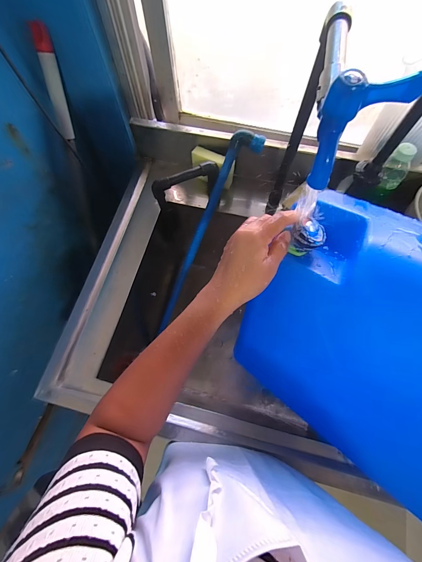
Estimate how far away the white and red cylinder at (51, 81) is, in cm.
54.0
